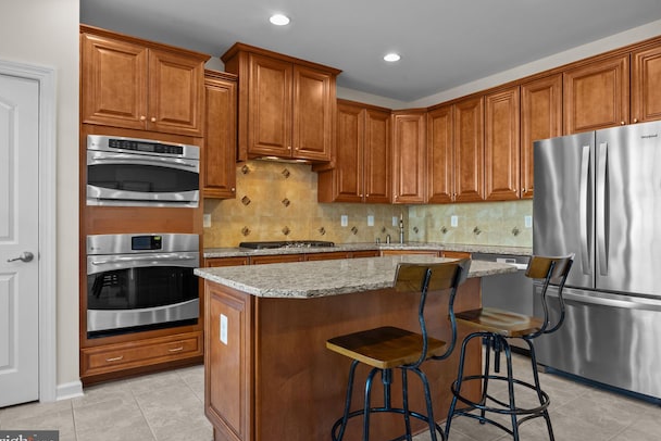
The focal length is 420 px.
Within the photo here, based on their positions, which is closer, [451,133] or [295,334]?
[295,334]

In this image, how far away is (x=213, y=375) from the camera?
6.86 ft

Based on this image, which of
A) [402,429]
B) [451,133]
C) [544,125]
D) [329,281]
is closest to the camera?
[329,281]

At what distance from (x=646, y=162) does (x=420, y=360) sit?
7.36 ft

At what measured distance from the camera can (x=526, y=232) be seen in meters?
4.21

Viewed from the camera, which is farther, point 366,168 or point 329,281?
point 366,168

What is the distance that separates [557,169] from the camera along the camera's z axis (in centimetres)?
318

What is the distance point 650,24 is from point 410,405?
3.43 meters

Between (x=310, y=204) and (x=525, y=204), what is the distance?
225cm

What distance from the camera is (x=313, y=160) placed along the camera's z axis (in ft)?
13.9

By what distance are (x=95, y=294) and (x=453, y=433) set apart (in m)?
2.48

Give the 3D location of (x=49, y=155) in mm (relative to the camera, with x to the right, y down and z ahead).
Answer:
(-1812, -417, 2685)

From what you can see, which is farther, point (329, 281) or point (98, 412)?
point (98, 412)

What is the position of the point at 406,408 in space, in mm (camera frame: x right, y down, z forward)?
(303, 756, 1658)

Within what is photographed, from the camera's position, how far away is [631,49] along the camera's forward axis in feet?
10.3

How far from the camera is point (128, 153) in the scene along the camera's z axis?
9.88ft

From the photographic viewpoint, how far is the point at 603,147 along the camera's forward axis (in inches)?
114

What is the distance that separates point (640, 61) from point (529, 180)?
3.95 feet

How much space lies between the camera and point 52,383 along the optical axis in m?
2.68

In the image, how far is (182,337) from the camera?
10.6 feet

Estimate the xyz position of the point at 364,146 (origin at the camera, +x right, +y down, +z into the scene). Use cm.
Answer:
(39, -84, 470)

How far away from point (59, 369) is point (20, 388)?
0.72 ft

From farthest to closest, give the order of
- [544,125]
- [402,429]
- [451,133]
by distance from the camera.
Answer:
[451,133] → [544,125] → [402,429]
